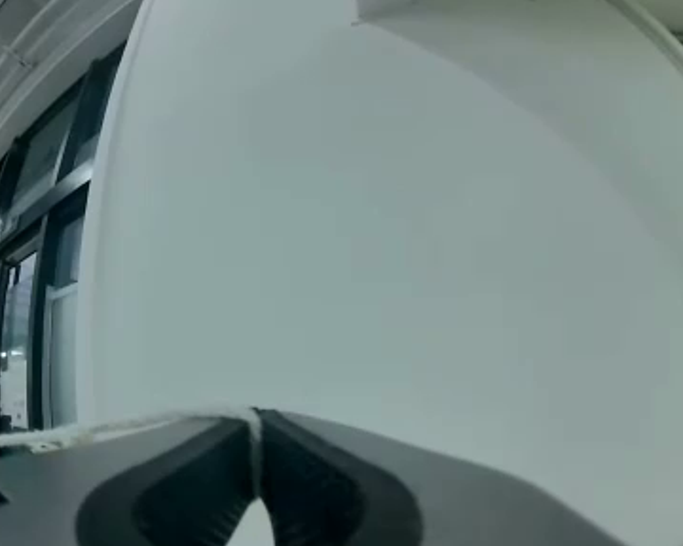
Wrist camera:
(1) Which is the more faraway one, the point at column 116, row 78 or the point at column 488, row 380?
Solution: point at column 116, row 78
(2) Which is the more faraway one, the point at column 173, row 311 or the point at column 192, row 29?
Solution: point at column 192, row 29
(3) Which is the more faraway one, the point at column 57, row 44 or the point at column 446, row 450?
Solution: point at column 57, row 44
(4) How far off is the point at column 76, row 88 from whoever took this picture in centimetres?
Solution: 194.7
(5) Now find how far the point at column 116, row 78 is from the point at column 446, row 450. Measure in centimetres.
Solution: 199.9
